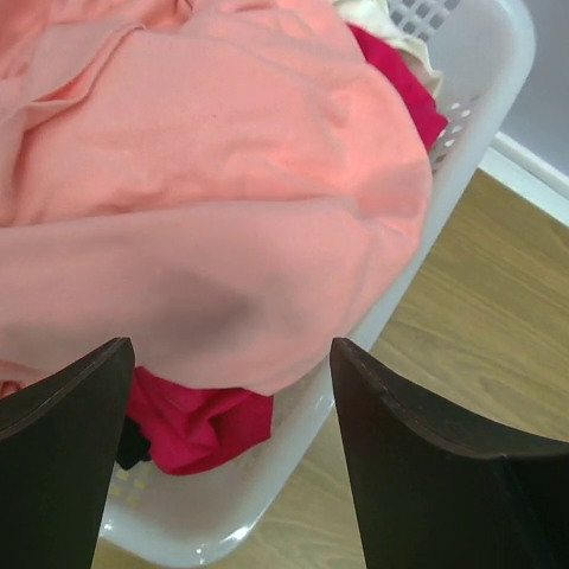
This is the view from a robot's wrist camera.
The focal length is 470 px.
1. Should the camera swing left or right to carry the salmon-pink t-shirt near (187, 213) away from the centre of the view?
right
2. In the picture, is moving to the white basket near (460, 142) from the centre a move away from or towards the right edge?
towards
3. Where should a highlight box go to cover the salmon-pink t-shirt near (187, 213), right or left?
left
